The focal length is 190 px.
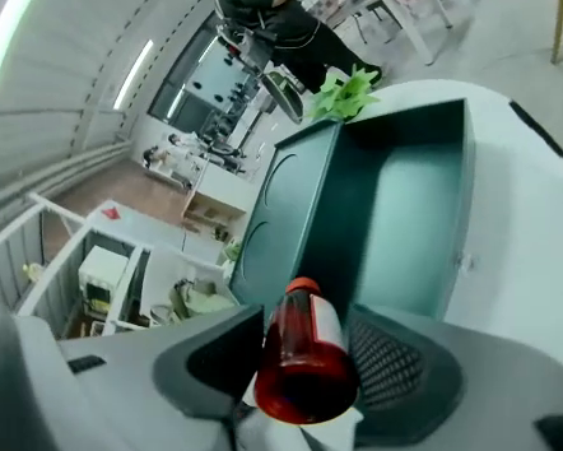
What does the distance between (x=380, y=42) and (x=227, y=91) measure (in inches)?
144.53

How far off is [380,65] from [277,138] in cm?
166.2

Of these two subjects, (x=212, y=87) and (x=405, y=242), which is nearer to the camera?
(x=405, y=242)

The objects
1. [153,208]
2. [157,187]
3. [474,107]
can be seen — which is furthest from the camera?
[157,187]

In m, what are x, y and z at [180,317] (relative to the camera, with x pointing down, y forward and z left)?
(0.423, 0.809, 0.467)

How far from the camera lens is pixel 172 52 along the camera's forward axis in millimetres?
2988

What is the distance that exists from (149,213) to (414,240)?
3.485m

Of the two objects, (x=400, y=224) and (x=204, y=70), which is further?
(x=204, y=70)

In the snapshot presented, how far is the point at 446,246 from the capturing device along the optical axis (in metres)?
0.123

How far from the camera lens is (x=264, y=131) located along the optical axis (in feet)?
10.792

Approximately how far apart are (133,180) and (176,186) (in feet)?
3.311

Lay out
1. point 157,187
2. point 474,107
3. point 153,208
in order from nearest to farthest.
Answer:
point 474,107 → point 153,208 → point 157,187

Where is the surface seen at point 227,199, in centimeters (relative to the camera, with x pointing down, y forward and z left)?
(-32.5, 241.2, 68.9)

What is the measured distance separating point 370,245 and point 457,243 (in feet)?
0.324

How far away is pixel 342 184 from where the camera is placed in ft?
0.643

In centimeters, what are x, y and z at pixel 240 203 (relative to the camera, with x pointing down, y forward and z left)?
(-28.6, 249.8, 54.3)

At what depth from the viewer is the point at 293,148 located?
0.260 meters

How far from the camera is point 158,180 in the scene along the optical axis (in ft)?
12.563

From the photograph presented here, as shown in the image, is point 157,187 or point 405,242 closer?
point 405,242

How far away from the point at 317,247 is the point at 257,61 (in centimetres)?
122.0

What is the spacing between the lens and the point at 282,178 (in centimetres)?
26.2

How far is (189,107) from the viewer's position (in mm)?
3757

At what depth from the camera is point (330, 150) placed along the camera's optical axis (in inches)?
7.48
